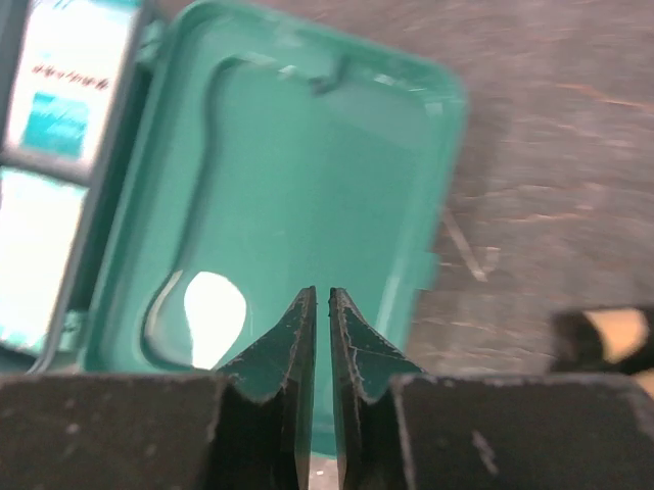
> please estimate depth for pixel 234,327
10 in
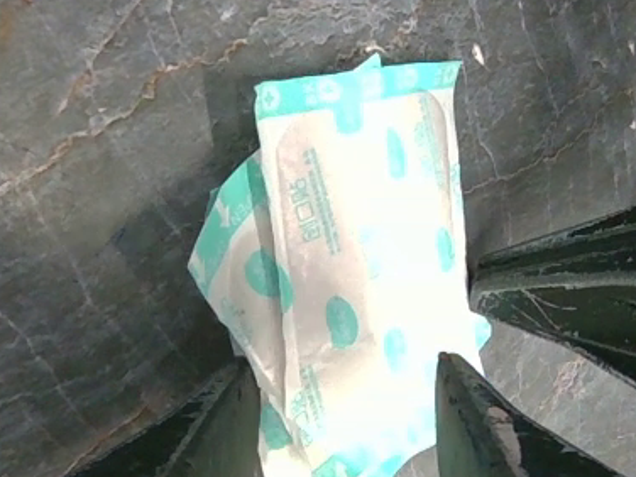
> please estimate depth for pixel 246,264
6 in
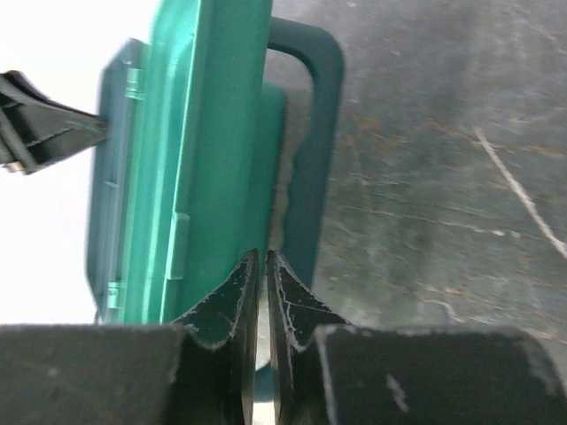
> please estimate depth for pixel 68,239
33 in
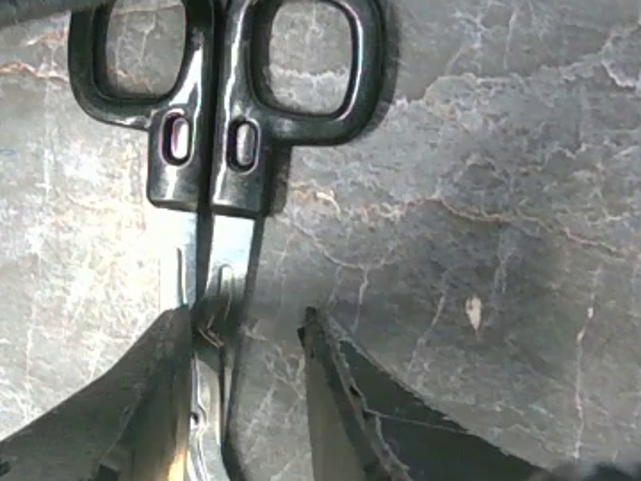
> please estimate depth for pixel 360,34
5 in
